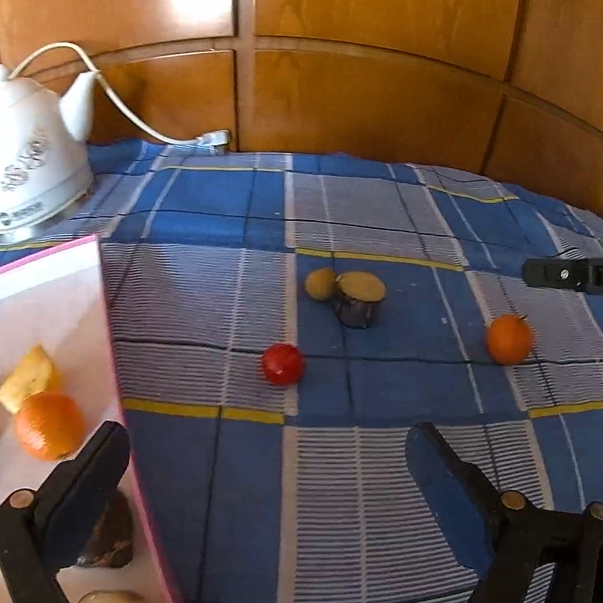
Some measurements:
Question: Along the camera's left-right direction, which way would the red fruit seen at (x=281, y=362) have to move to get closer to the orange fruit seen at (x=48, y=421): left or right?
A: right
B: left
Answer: B

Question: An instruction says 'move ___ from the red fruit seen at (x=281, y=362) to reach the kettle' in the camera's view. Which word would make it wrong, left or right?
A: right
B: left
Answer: A

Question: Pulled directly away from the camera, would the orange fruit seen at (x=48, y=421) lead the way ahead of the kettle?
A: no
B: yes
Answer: A

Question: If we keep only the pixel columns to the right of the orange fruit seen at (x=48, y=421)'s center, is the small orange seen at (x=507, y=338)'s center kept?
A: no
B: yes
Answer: B

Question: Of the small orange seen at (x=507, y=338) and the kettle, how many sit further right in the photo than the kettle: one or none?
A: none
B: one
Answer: B

